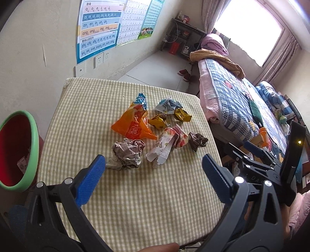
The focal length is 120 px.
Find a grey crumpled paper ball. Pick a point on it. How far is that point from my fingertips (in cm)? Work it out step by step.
Where the fingertips would meet: at (154, 152), depth ≈ 13.1 cm
Grey crumpled paper ball: at (128, 153), depth ≈ 22.5 cm
Forward = object depth - fingertip depth = 22.5 - 13.1 = 9.4 cm
Right of the fingertips ≈ -5.1 cm
Down from the fingertips ≈ 2.8 cm
Total distance = √(forward² + right² + down²) = √(9.4² + (-5.1)² + 2.8²) = 11.1 cm
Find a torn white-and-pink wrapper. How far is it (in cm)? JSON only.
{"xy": [166, 145], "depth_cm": 27.8}
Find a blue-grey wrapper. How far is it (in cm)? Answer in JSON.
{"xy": [168, 106], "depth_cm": 37.4}
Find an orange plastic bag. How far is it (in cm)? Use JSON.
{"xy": [133, 126], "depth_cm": 30.0}
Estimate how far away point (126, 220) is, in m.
0.18
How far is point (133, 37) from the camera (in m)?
0.91
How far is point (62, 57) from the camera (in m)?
0.38
